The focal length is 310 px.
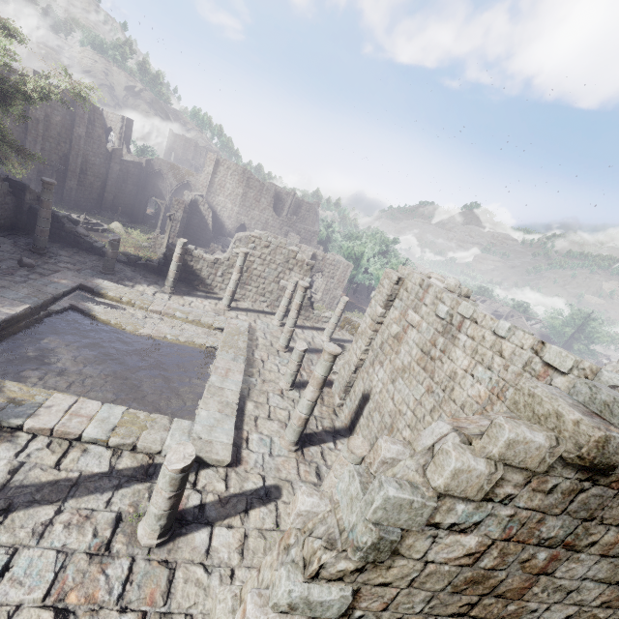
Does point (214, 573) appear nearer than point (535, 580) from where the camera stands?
No

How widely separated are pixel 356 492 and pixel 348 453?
386 centimetres

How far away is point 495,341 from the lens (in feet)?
25.1

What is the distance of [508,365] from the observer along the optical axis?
7.11 m

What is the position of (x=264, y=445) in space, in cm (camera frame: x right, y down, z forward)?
(-150, 453, 1032)

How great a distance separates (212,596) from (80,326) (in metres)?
11.2

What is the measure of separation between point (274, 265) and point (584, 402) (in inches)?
773

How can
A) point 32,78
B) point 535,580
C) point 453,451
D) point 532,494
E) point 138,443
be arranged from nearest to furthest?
1. point 453,451
2. point 532,494
3. point 535,580
4. point 138,443
5. point 32,78

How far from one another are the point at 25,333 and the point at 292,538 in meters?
12.8

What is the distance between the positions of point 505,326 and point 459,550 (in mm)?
5845

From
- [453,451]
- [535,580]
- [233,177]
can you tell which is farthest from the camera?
[233,177]

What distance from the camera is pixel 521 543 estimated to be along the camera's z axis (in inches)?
118

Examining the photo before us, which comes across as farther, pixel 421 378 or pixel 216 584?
pixel 421 378

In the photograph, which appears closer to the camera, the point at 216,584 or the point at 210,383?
the point at 216,584

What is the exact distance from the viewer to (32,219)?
18547mm

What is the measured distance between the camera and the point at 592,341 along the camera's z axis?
56.3 m

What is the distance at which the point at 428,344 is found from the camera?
9891 millimetres

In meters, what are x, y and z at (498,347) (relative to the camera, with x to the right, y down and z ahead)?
(4.58, 0.93, 7.50)

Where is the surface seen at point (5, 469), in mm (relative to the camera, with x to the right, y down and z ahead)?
(-6565, 3455, 6680)

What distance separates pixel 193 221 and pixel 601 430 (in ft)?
142

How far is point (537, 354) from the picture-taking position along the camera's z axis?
658 cm

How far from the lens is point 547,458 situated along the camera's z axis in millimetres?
2633

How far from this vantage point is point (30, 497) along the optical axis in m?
6.41
